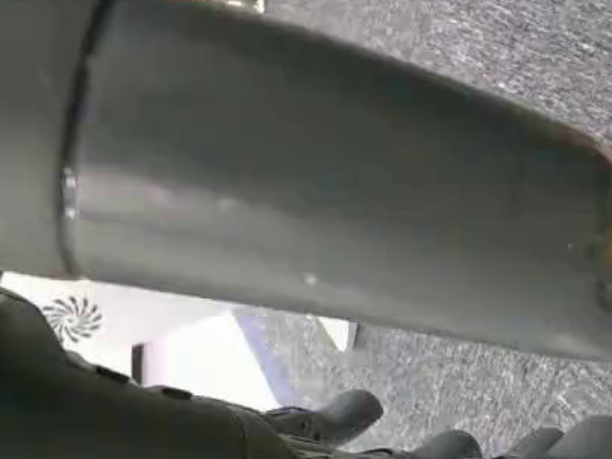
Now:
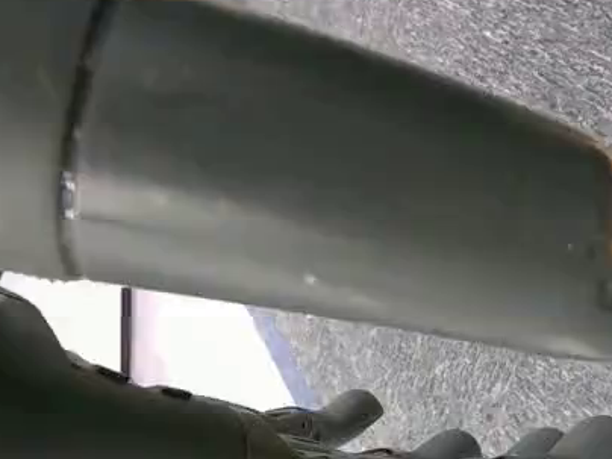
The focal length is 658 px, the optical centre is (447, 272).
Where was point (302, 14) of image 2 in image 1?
hidden
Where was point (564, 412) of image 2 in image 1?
out of view
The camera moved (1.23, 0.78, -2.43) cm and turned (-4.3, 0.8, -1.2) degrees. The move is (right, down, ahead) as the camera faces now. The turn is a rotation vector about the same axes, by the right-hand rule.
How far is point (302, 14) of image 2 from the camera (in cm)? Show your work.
Match in image 1: hidden, so can't triangulate
Estimated depth: about 126.7 cm
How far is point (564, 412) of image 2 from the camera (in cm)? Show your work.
Match in image 1: out of view, so can't triangulate
Estimated depth: about 84.9 cm
